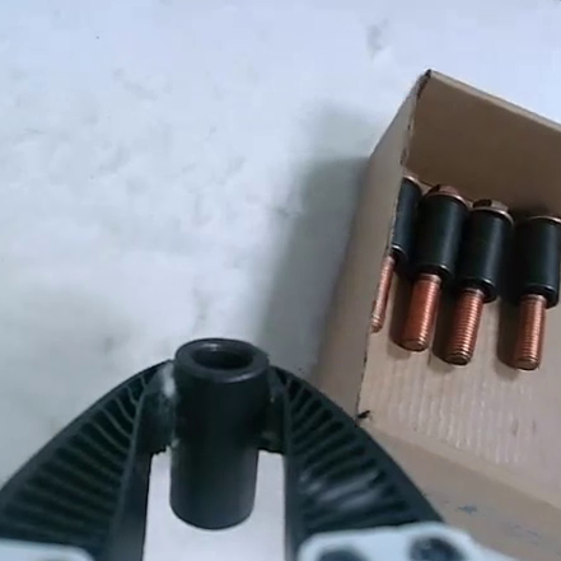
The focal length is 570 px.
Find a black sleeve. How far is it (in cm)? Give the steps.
Location: (221, 436)
Endpoints: (216, 530), (225, 339)
Size in pixels = sqrt((225 - 216)**2 + (530 - 339)**2) = 191 px
Actual size ~ 4.3 cm
Distance = focal length * actual size / size in pixels = 570 * 4.3 / 191 = 12.8 cm
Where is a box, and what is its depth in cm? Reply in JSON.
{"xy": [487, 480], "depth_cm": 16.0}
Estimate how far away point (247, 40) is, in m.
0.278
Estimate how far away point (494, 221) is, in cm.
24.0
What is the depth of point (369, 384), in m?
0.208
